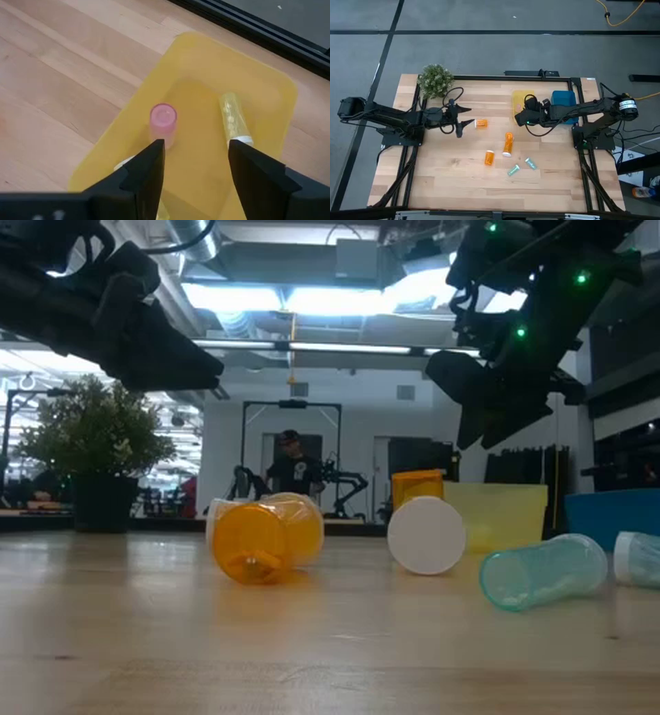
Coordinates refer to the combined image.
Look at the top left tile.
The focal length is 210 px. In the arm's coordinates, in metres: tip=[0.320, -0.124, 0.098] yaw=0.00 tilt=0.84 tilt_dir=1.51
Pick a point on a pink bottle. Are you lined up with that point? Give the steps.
Pink bottle: at (163, 117)
Spot straight below the gripper: (182, 181)
Error right in the picture ≈ -0.021 m
Error up in the picture ≈ 0.039 m
Picture right, in the arm's axes = (cos(yaw), sin(yaw)) = (cos(0.00), sin(0.00)) = (1.000, 0.000)
Picture up, in the arm's axes = (-sin(yaw), cos(yaw)) = (0.000, 1.000)
Move = error right × picture right + error up × picture up = -0.021 × (1.000, 0.000) + 0.039 × (0.000, 1.000) = (-0.021, 0.039) m
New position = tip + move = (0.320, -0.124) + (-0.021, 0.039) = (0.299, -0.085) m
Distance to move = √((-0.021)² + 0.039²) = 0.044 m
Lined up (within 0.02 m)? 0.044 ≥ 0.02, so no
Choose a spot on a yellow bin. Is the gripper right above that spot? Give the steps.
Yellow bin: at (275, 99)
Spot straight below the gripper: (182, 181)
Error right in the picture ≈ 0.116 m
Error up in the picture ≈ 0.097 m
Picture right, in the arm's axes = (cos(yaw), sin(yaw)) = (cos(0.00), sin(0.00)) = (1.000, 0.000)
Picture up, in the arm's axes = (-sin(yaw), cos(yaw)) = (0.000, 1.000)
Move = error right × picture right + error up × picture up = 0.116 × (1.000, 0.000) + 0.097 × (0.000, 1.000) = (0.116, 0.097) m
New position = tip + move = (0.320, -0.124) + (0.116, 0.097) = (0.436, -0.027) m
Distance to move = √(0.116² + 0.097²) = 0.151 m
Lined up (within 0.02 m)? 0.151 ≥ 0.02, so no
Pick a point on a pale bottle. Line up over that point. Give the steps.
Pale bottle: at (234, 119)
Spot straight below the gripper: (182, 181)
Error right in the picture ≈ 0.058 m
Error up in the picture ≈ 0.064 m
Picture right, in the arm's axes = (cos(yaw), sin(yaw)) = (cos(0.00), sin(0.00)) = (1.000, 0.000)
Picture up, in the arm's axes = (-sin(yaw), cos(yaw)) = (0.000, 1.000)
Move = error right × picture right + error up × picture up = 0.058 × (1.000, 0.000) + 0.064 × (0.000, 1.000) = (0.058, 0.064) m
New position = tip + move = (0.320, -0.124) + (0.058, 0.064) = (0.378, -0.060) m
Distance to move = √(0.058² + 0.064²) = 0.086 m
Lined up before moving (within 0.02 m)? 0.086 ≥ 0.02, so no
